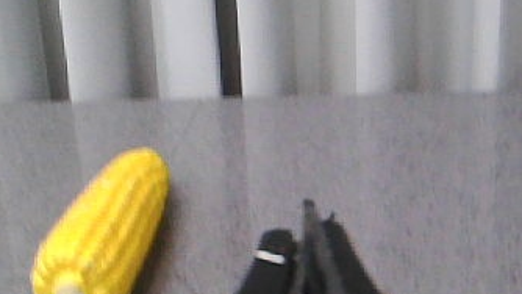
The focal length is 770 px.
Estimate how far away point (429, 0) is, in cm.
73.5
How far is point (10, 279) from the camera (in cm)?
44.8
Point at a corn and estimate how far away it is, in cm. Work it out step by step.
Position in the image: (89, 257)
Edge pixels: (69, 209), (141, 263)
Size in pixels = sqrt((141 - 69)^2 + (263 - 209)^2) = 90 px
Physical size: about 4.9 cm
Distance from the camera = focal length * physical size / size in pixels = 770 * 4.9 / 90 = 41.9 cm
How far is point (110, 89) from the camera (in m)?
0.780
